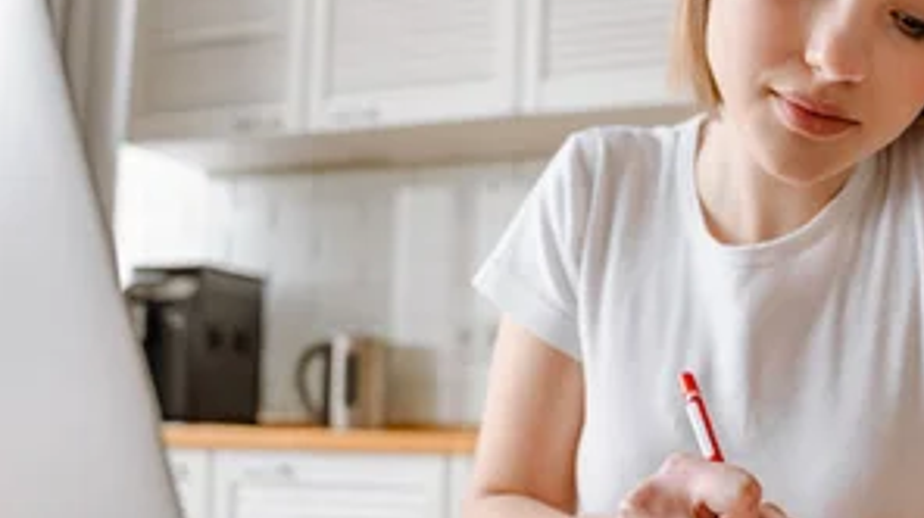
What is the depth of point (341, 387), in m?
3.045
